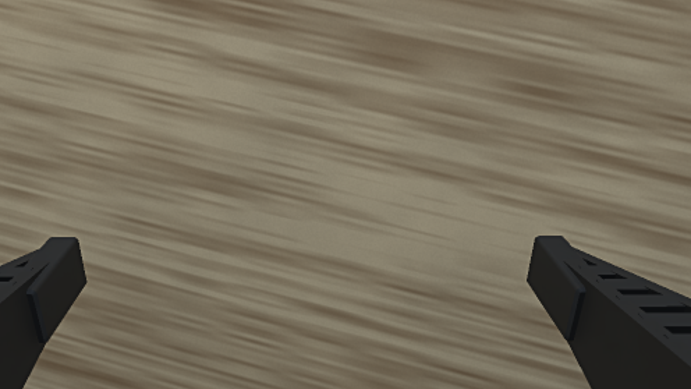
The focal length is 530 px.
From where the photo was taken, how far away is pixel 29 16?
0.211 meters

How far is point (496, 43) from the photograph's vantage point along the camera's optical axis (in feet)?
0.662

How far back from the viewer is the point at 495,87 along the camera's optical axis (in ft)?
0.668

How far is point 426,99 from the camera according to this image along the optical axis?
0.206 m

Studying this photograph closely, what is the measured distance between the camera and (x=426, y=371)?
218mm

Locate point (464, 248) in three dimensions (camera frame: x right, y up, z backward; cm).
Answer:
(4.7, -2.1, -21.1)

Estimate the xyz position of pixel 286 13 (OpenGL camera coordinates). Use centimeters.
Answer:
(-2.3, 7.1, -20.5)

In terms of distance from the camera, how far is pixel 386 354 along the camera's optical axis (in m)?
0.218

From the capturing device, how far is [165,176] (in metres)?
0.215

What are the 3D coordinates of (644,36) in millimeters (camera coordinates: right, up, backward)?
(109, 58, -199)

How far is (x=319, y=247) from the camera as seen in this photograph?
8.46 inches

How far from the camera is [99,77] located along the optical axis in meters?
0.212
